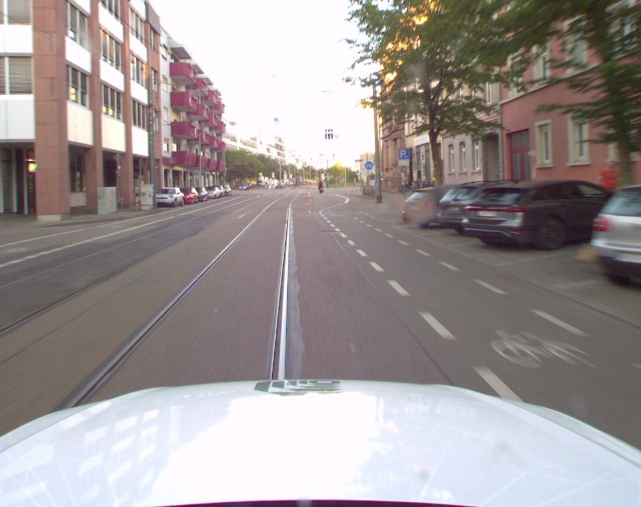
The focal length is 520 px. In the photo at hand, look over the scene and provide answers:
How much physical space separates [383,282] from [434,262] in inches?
99.0

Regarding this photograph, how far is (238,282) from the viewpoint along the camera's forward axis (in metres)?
8.12

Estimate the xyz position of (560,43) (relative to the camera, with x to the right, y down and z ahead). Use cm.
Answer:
(468, -408, 1011)

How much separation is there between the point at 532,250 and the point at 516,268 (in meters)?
2.15

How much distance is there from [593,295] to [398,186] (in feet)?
138

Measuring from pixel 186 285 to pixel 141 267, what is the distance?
2333mm

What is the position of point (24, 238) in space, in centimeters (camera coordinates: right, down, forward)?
(-949, -48, 1629)

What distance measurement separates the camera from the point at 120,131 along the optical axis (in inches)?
1310

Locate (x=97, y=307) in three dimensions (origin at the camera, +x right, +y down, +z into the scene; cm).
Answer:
(-284, 65, 663)

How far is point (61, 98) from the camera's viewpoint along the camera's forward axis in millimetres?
24103

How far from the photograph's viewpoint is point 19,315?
634 cm

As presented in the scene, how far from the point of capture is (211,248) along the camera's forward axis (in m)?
12.6

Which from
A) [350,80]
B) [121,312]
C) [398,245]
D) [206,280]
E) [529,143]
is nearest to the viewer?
[121,312]

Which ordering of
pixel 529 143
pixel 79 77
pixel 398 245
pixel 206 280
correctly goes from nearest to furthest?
1. pixel 206 280
2. pixel 398 245
3. pixel 529 143
4. pixel 79 77

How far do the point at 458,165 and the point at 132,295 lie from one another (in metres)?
28.6

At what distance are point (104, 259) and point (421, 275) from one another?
6642 millimetres

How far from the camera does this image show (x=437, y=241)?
46.2ft

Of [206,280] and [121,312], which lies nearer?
[121,312]

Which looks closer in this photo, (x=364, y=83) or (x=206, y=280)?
(x=206, y=280)

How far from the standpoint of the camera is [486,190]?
12304mm

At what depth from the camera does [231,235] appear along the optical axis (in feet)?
51.4

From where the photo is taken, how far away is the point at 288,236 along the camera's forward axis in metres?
15.5
